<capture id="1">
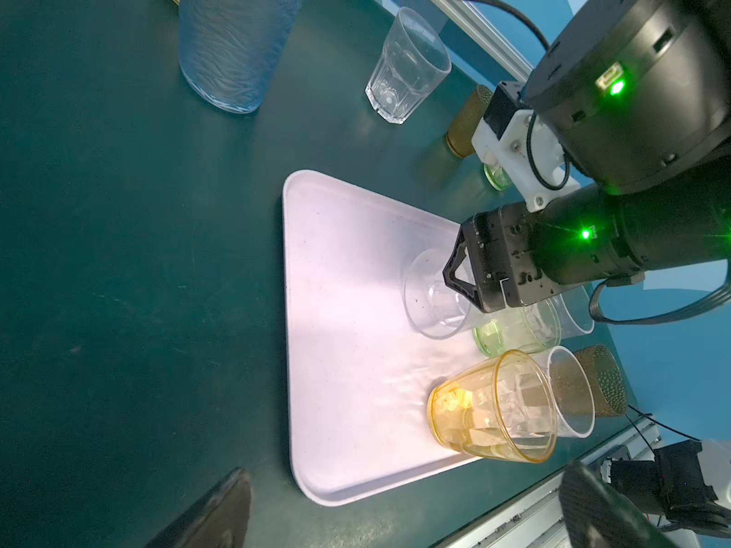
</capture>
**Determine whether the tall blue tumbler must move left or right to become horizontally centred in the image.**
right

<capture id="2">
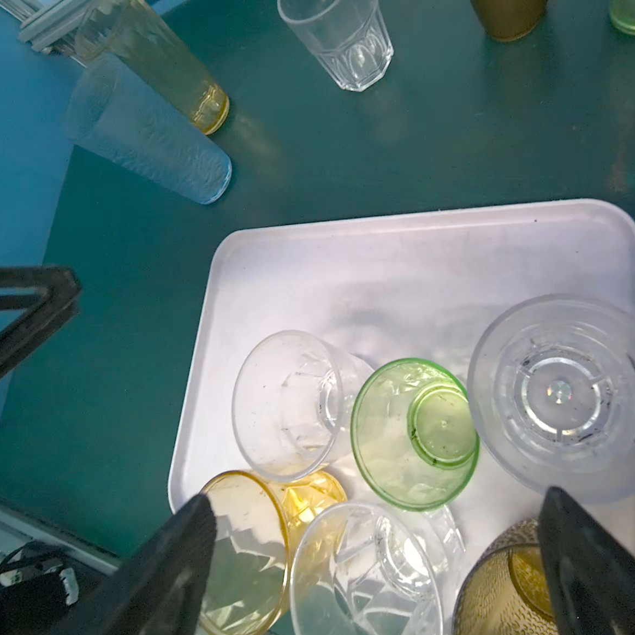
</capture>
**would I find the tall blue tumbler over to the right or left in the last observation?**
left

